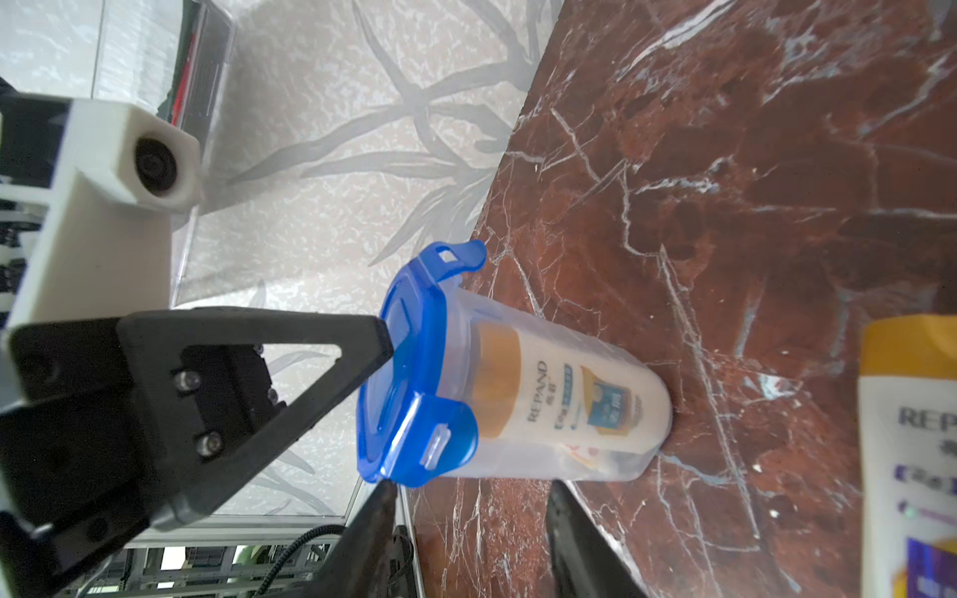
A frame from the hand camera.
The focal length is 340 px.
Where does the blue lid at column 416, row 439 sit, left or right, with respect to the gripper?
left
